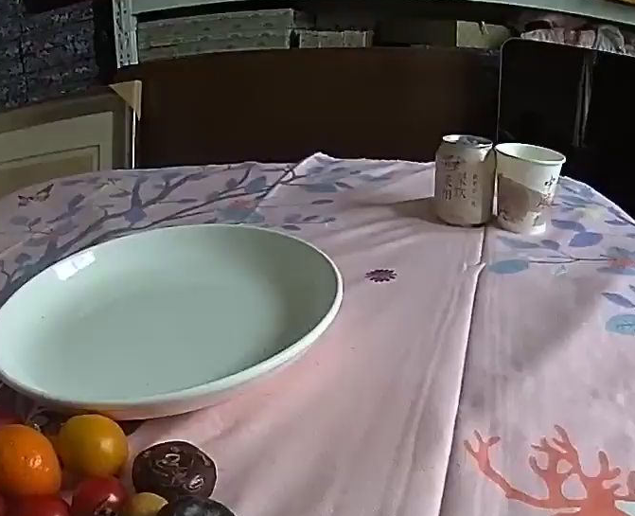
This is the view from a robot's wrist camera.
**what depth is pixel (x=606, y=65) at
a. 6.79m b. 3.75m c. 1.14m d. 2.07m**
c.

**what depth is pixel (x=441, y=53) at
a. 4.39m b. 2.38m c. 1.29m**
c.

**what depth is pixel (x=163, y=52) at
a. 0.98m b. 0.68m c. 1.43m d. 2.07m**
c.

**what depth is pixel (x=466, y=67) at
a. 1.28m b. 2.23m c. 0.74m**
a.

